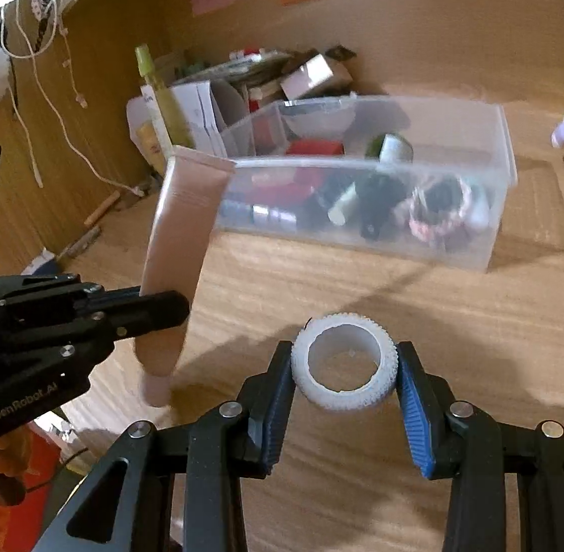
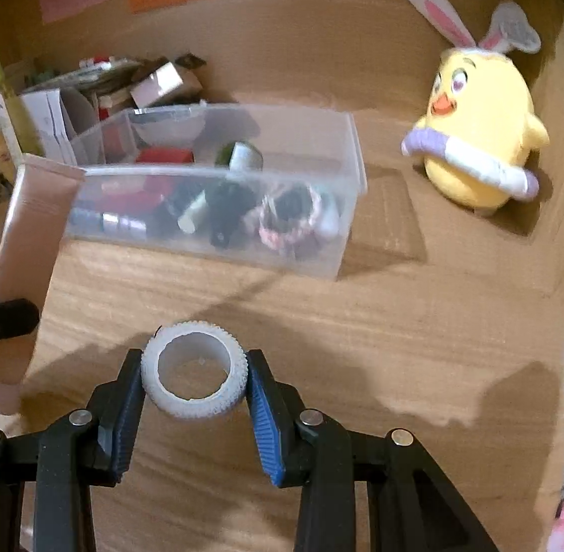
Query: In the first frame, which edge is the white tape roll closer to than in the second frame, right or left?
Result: right
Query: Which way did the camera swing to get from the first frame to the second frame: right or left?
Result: right
